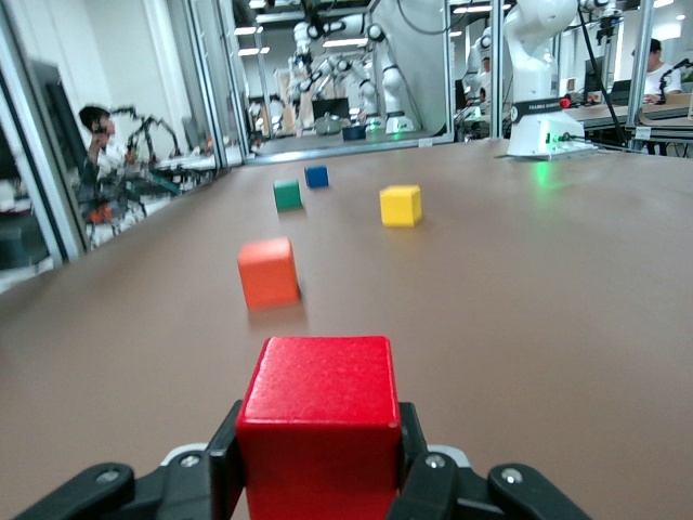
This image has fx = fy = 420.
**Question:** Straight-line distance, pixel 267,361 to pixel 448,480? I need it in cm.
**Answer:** about 6.8 centimetres

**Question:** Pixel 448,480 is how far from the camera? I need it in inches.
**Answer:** about 4.2 inches

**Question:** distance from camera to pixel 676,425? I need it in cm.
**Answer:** about 21.4 centimetres

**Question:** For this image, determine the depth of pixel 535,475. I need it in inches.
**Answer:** about 4.2 inches

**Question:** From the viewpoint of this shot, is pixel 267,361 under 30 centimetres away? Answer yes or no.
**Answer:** yes

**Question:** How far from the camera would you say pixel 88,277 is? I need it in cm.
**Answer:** about 54.9 centimetres

